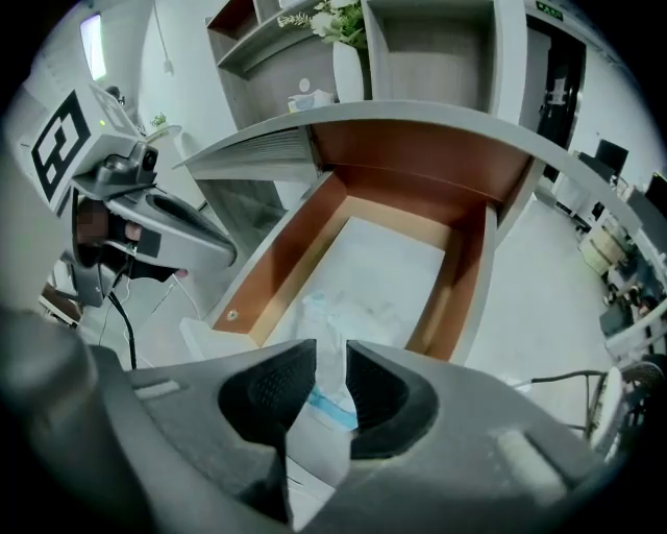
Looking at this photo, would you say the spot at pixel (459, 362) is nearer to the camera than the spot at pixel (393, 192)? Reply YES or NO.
YES.

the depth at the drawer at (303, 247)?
19.7 centimetres.

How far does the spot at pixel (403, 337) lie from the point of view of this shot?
12.2 centimetres.

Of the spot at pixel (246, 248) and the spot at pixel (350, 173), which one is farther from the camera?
The spot at pixel (246, 248).

